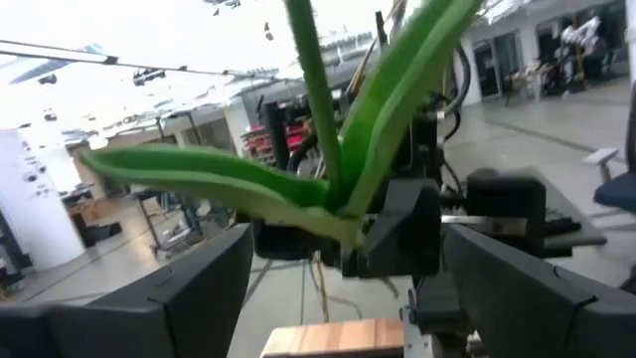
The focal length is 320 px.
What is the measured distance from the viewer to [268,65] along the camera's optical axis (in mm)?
4978

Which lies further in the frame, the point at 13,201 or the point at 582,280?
the point at 13,201

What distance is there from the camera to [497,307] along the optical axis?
79mm

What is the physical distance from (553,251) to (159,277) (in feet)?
2.67

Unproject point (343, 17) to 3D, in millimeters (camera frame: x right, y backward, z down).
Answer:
(315, -4472, -2299)

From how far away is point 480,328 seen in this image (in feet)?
0.28

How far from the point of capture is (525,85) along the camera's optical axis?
17.246 ft

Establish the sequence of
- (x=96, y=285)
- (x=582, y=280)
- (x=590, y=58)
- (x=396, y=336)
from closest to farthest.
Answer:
(x=582, y=280) < (x=396, y=336) < (x=96, y=285) < (x=590, y=58)

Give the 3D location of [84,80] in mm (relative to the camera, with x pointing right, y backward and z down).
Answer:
(-3298, -4449, -1426)

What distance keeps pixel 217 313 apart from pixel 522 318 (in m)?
0.07

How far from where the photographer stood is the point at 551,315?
0.208ft

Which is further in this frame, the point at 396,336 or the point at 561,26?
the point at 561,26

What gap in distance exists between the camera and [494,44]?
5.13 metres

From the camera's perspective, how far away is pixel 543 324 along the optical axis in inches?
2.57

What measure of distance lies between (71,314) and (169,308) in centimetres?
2.1

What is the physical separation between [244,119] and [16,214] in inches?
129.77

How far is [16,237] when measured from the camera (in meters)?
4.29

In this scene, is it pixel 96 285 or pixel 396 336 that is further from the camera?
pixel 96 285

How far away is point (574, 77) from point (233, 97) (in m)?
5.51

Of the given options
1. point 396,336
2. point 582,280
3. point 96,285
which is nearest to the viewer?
point 582,280

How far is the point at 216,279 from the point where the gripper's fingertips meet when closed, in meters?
0.05

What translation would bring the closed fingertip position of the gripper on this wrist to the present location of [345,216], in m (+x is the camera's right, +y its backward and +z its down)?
(0.002, -0.045, -0.003)

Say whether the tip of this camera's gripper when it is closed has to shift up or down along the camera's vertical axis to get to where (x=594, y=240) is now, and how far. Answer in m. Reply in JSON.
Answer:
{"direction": "down", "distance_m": 0.105}

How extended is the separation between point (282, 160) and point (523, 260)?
0.85m

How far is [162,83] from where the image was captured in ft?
15.60

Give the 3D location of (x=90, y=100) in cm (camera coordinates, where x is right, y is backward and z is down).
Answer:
(-332.7, -460.8, -117.4)

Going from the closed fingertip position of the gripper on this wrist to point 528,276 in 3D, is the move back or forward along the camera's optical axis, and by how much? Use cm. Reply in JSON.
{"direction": "back", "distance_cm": 4.0}
